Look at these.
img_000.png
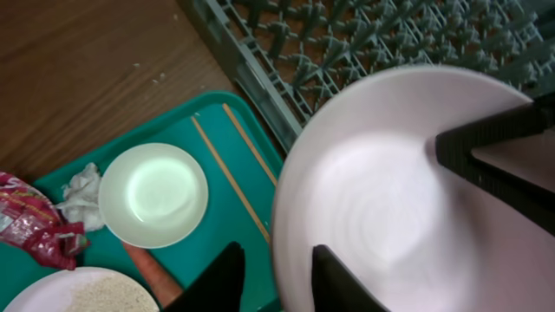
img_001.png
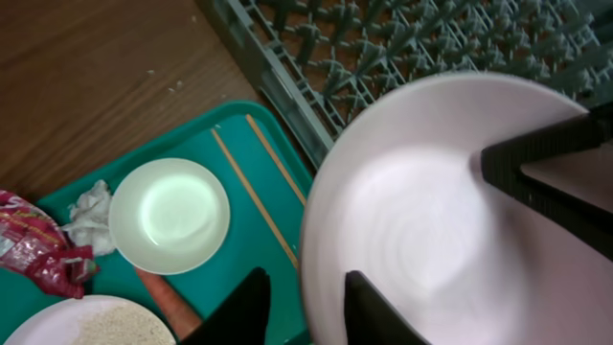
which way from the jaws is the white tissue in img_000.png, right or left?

left

